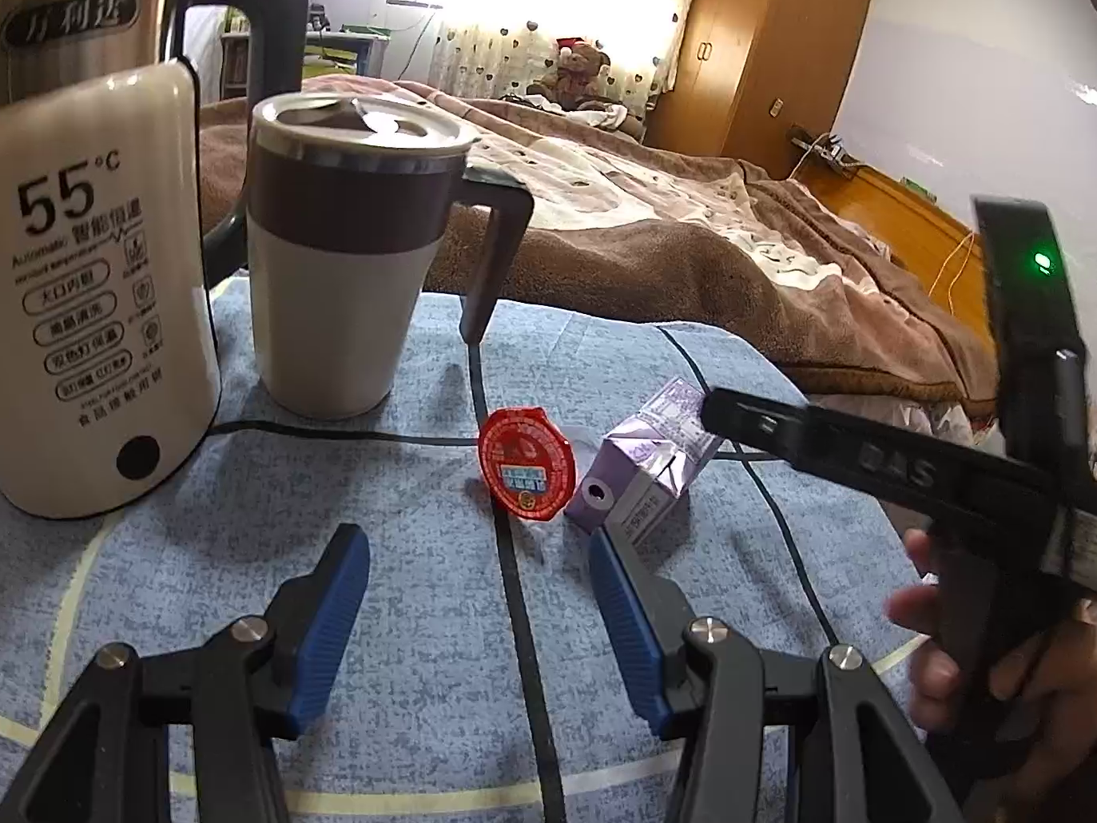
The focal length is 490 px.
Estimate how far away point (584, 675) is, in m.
0.15
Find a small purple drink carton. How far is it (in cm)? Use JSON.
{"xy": [648, 461], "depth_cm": 17.3}
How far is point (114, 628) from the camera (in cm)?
12.2
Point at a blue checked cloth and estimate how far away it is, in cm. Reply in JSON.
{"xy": [404, 625], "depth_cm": 15.6}
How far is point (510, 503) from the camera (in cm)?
20.1
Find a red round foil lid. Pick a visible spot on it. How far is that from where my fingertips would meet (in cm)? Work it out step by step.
Where the fingertips would meet: pixel (475, 534), depth ≈ 13.1 cm
Red round foil lid: pixel (526, 465), depth ≈ 19.3 cm
Ahead = object depth − fingertip depth = 19.3 − 13.1 = 6.2 cm
Right of the fingertips ≈ 2.0 cm
Down from the fingertips ≈ -1.2 cm
Straight-line distance = √(ahead² + right² + down²) = √(6.2² + 2.0² + (-1.2)²) = 6.6 cm
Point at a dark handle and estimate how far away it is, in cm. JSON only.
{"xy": [497, 254], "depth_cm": 21.6}
